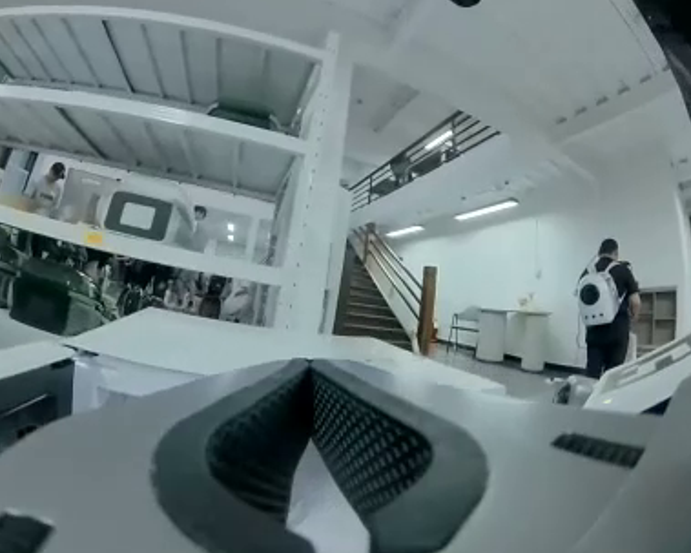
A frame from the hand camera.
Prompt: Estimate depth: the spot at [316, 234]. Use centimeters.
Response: 123.2 centimeters

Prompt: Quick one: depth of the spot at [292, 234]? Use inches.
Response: 30.6 inches

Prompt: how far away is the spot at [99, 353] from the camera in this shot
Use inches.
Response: 6.4 inches

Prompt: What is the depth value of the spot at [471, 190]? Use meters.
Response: 4.084 meters

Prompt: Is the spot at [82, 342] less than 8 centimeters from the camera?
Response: no

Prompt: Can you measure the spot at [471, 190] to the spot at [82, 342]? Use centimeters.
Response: 470.2 centimeters

